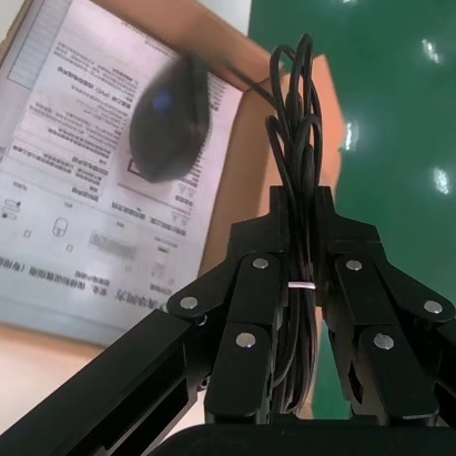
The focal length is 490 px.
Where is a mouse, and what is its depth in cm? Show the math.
Pixel: (170, 132)
Edges: (169, 62), (169, 180)
Apparent size = 180 - 62 = 118 px
True size: about 8.4 cm
Distance = focal length * true size / apparent size = 490 * 8.4 / 118 = 34.9 cm
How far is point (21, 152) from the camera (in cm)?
28.2
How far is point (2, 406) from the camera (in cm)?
24.9
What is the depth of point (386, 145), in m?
1.63
